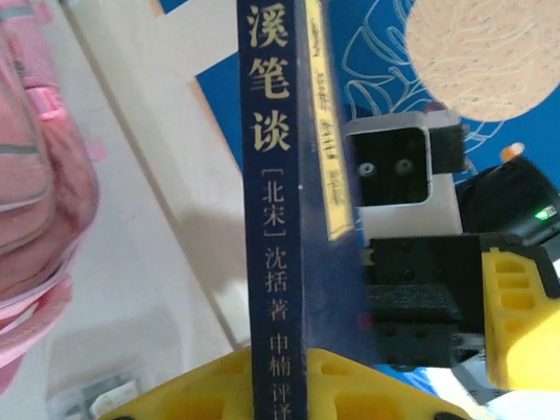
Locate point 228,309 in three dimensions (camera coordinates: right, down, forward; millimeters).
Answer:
(-95, 183, 750)

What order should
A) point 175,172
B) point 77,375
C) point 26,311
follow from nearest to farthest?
1. point 26,311
2. point 77,375
3. point 175,172

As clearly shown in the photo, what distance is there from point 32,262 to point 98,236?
0.165 meters

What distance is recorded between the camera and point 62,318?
0.402 metres

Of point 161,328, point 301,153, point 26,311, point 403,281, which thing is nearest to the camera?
point 301,153

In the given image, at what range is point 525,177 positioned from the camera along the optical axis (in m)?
0.259

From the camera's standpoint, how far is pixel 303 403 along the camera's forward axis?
0.063m

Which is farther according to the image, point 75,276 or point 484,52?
point 484,52

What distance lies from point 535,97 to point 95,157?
616 mm

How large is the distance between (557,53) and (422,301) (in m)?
0.529

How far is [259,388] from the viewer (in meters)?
0.063

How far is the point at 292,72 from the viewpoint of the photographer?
2.47 inches

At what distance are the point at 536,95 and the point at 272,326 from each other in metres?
0.647

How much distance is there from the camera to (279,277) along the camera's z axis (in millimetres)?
63

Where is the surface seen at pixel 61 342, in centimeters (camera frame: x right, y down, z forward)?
(-21.1, 12.8, 39.0)

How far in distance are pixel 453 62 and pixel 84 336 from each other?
595 mm

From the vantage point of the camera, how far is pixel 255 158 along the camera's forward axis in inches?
2.53

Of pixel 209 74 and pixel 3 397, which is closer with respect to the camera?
pixel 3 397

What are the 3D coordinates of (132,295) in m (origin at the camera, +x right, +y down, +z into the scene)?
(-0.186, 0.107, 0.512)

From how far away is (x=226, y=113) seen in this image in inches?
27.10

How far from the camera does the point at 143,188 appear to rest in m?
0.643

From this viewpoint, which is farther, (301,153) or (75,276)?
(75,276)

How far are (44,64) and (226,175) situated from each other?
1.058 ft
